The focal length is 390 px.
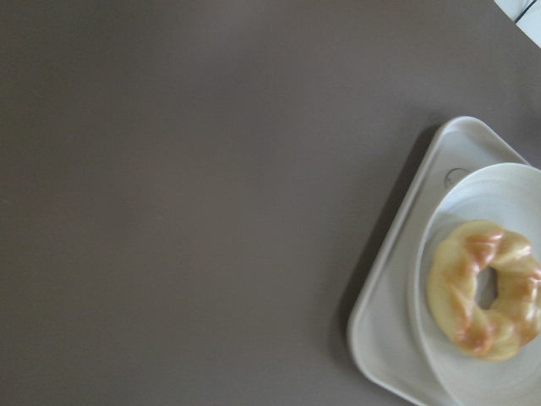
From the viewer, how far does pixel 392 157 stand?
33.1 centimetres

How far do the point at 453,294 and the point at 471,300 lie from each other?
15 millimetres

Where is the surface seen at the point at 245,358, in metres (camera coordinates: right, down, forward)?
(-0.020, 0.119, 0.305)

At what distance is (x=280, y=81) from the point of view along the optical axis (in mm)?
333

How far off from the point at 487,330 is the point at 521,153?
0.153m

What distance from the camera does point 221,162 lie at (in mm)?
320

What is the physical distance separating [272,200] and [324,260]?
0.210ft

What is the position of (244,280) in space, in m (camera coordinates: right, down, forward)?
(-0.021, 0.059, 0.311)

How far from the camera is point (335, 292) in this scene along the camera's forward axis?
0.315 m

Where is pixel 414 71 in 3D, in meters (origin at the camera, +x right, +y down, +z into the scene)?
(0.125, -0.116, 0.341)

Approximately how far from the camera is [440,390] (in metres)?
0.310

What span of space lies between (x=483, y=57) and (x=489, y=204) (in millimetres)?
130

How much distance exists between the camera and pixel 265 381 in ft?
1.001

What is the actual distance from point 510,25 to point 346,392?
349mm

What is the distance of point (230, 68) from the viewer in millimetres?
331

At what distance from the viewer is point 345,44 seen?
341 millimetres

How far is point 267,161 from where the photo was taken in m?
0.324

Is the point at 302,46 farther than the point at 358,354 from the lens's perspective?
Yes

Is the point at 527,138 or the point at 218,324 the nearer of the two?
the point at 218,324

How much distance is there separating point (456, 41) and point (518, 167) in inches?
4.87

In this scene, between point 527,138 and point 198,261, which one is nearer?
point 198,261
